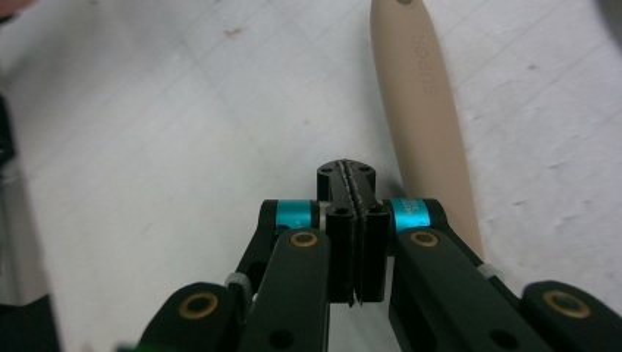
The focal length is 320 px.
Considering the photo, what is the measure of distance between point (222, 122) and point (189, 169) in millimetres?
26

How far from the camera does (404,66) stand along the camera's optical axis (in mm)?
108

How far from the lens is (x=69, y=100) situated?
0.192 meters

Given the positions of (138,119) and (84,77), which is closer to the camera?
(138,119)

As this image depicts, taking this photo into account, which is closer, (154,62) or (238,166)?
(238,166)

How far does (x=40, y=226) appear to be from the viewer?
0.557ft

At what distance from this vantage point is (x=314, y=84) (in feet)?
0.446

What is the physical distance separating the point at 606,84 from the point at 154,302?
182 mm

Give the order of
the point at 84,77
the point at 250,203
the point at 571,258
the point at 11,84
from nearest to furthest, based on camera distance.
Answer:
1. the point at 571,258
2. the point at 250,203
3. the point at 84,77
4. the point at 11,84

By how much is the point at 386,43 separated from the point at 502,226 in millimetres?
72

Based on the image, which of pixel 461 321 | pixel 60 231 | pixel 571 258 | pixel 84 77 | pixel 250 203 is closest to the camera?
pixel 461 321

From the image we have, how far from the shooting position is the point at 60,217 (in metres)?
0.167

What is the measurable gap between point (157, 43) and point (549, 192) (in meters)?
0.196

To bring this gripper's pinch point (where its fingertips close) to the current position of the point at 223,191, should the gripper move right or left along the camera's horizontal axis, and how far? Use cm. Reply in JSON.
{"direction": "left", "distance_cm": 4.6}

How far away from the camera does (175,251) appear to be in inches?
5.37

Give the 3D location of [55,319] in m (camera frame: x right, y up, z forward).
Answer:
(-0.121, -0.068, 0.149)

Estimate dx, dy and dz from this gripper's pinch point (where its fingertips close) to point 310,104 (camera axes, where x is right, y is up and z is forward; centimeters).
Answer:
(-0.9, 3.6, 2.1)

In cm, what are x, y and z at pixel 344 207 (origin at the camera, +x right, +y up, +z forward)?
(0.8, -0.8, 7.8)

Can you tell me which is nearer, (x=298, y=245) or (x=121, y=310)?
(x=298, y=245)

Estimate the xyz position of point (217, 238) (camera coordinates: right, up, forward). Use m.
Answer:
(-0.038, -0.026, 0.131)

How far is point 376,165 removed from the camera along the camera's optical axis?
4.62 inches

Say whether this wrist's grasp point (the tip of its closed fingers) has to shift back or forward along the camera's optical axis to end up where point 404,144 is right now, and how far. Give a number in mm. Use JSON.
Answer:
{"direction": "back", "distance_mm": 21}

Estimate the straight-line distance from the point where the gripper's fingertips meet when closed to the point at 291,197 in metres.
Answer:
0.021

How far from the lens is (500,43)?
0.375 ft

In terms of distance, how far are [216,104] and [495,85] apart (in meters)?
0.117

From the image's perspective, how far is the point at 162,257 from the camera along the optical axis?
13.8cm

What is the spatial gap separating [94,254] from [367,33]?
0.531ft
